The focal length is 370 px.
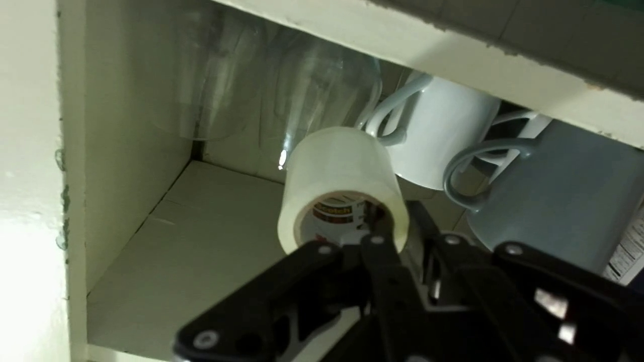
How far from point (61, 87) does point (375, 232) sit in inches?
5.41

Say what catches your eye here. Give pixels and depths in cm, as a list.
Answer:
- white cabinet (131, 151): 30.9 cm

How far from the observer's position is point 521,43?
0.454 meters

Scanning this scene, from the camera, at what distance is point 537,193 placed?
0.831 ft

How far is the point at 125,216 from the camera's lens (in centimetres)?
34.2

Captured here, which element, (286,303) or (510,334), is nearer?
(510,334)

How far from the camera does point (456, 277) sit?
0.342ft

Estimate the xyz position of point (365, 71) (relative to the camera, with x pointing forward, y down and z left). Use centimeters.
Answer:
(25.6, -7.7, -2.8)

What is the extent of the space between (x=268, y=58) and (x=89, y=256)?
0.207 meters

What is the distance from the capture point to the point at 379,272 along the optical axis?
0.101 m

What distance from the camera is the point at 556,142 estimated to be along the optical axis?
0.246 metres

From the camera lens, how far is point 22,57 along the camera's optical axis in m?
0.140

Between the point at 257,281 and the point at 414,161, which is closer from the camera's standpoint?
the point at 257,281

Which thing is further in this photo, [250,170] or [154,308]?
[250,170]

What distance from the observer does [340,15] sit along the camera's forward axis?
164 mm

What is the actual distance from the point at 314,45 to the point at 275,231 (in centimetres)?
26.9

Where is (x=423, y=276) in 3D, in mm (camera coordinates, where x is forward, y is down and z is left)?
(139, 36, -37)
